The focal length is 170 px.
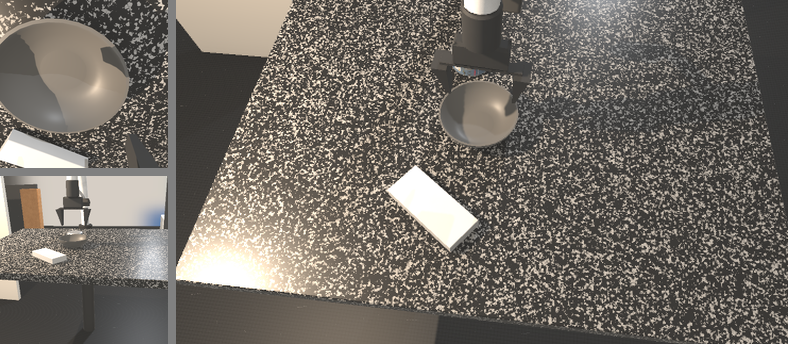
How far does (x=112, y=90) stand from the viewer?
0.658 ft

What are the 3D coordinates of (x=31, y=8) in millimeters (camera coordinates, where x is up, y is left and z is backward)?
(76, 53, -169)

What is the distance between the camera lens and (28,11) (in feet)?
0.560

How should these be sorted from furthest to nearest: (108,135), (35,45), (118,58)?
(108,135)
(35,45)
(118,58)

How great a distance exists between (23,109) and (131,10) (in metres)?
0.171

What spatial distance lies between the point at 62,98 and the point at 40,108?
0.104 feet

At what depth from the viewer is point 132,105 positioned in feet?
0.807

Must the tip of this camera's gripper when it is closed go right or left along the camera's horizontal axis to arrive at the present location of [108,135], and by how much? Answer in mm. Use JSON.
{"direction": "right", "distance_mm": 62}

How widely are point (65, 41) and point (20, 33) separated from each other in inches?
1.94

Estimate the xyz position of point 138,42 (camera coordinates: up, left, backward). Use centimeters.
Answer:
(4.7, -6.2, -18.8)

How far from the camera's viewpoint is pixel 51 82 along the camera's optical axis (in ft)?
0.714

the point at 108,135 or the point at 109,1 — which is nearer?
the point at 109,1

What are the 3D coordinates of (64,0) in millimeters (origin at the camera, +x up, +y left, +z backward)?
(83, 19, -164)

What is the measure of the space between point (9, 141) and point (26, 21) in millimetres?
190

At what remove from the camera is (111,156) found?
326 millimetres

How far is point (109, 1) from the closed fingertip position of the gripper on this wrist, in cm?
13.7

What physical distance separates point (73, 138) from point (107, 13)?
21.3cm

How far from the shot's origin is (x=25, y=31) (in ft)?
0.517

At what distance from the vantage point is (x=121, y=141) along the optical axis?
11.71 inches

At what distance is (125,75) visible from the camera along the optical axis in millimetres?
166

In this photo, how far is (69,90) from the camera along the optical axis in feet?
0.740

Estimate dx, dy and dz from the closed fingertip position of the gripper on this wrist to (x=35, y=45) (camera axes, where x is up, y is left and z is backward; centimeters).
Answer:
(8.6, 3.4, -5.1)

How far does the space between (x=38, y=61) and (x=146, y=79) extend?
13.9 centimetres

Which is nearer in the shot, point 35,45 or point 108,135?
point 35,45

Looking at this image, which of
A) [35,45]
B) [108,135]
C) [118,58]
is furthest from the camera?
[108,135]
